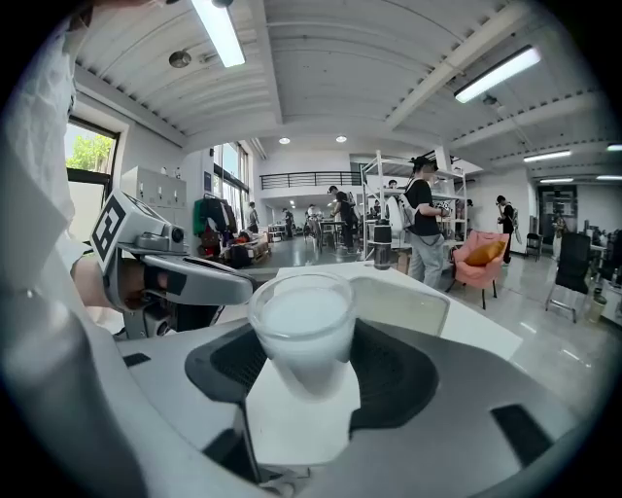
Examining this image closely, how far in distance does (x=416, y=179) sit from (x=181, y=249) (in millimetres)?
1916

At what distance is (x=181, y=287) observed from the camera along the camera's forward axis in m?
0.099

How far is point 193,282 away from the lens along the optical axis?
10.4 centimetres

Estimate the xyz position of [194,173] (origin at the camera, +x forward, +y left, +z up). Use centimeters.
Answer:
(250.8, 250.8, 160.8)

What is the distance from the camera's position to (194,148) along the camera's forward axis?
6.751 ft

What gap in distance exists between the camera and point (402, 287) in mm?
483

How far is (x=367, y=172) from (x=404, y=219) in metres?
1.292

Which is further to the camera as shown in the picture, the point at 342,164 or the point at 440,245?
the point at 342,164

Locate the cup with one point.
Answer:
(303, 330)

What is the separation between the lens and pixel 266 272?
2.486 m

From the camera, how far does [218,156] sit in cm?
379.0

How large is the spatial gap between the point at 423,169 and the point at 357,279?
1.608 meters

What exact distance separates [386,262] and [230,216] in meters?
3.534

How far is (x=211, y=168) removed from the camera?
121.21 inches

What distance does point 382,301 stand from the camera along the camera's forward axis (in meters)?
0.422

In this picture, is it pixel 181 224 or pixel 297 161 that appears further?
pixel 297 161

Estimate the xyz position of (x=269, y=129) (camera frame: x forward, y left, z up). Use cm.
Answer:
(203.7, 68.1, 198.1)

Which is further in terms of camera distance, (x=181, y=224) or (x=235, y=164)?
(x=235, y=164)
